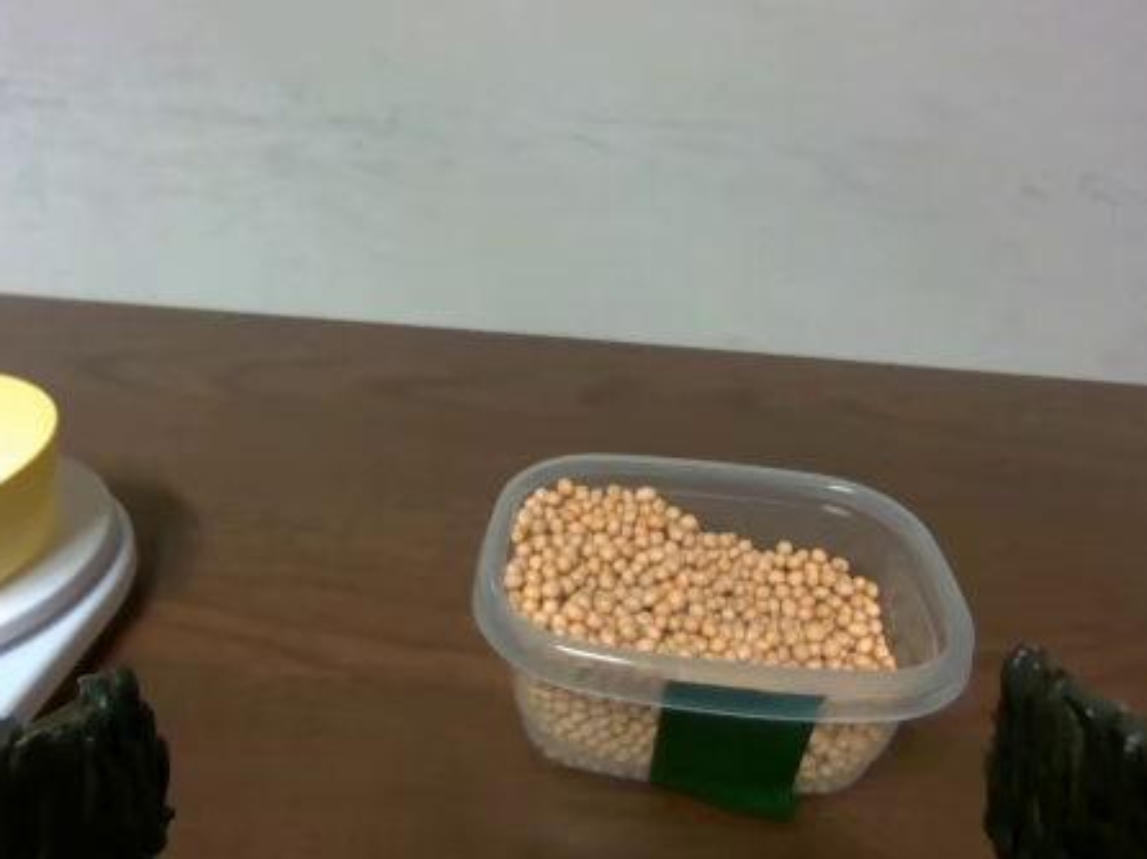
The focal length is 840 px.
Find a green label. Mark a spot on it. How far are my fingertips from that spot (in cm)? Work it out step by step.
Where the fingertips would meet: at (558, 764), depth ~ 9.5 cm
Green label: at (726, 757), depth ~ 26.7 cm
Forward = object depth - fingertip depth = 26.7 - 9.5 = 17.2 cm
Right of the fingertips ~ 5.4 cm
Down from the fingertips ~ 6.1 cm
Distance = sqrt(forward**2 + right**2 + down**2) = sqrt(17.2**2 + 5.4**2 + 6.1**2) = 19.0 cm
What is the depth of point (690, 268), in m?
0.592
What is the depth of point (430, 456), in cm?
46.6
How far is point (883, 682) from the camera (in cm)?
23.7
